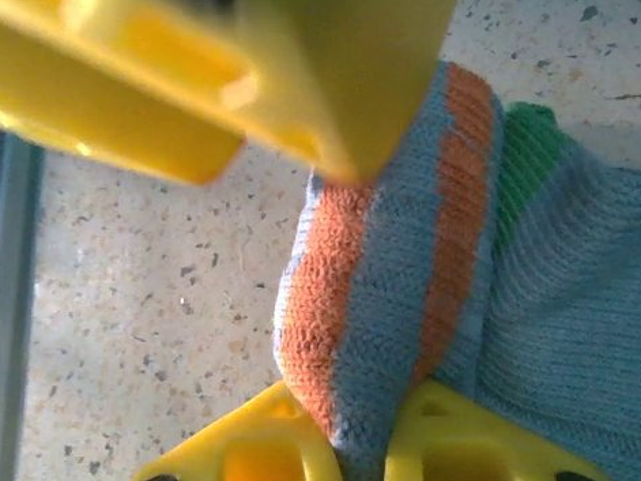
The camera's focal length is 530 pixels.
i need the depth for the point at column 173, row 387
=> approx. 15 centimetres
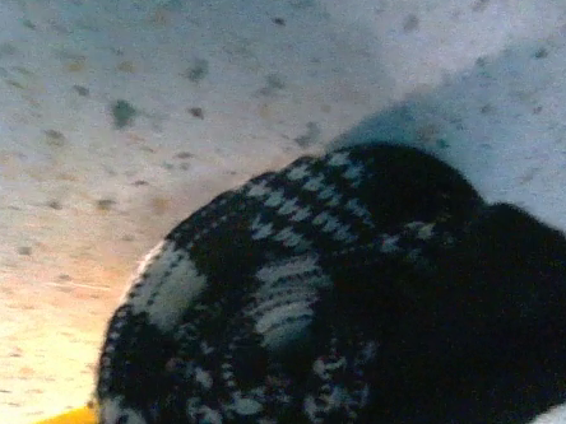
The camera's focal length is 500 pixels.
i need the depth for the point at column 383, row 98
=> approx. 7 centimetres
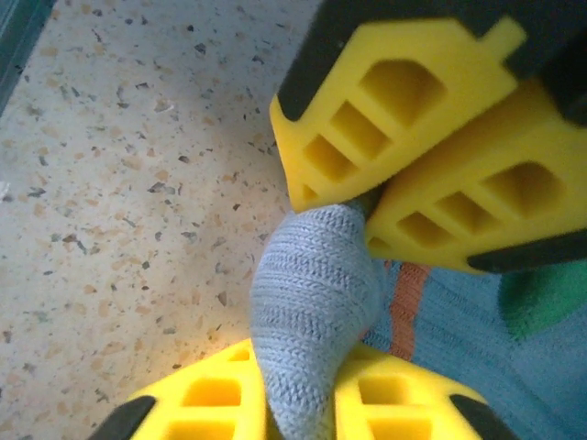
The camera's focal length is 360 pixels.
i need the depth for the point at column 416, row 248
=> approx. 8 centimetres
